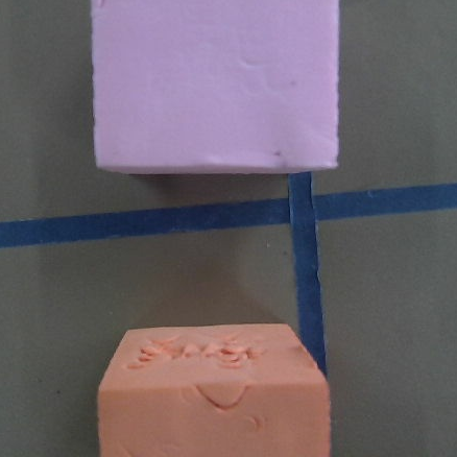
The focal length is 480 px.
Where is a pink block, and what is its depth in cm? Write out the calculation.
Location: (215, 61)
Edges: (94, 64), (337, 64)
Size in the image = 337 - 94 = 243 px
Actual size ~ 6.1 cm
Distance = focal length * actual size / size in the image = 480 * 6.1 / 243 = 12.0 cm
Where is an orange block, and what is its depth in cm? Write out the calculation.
Location: (213, 389)
Edges: (98, 390), (329, 390)
Size in the image = 329 - 98 = 231 px
Actual size ~ 5.7 cm
Distance = focal length * actual size / size in the image = 480 * 5.7 / 231 = 11.8 cm
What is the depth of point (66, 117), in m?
0.18
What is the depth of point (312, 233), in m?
0.18
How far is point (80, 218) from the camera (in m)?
0.18
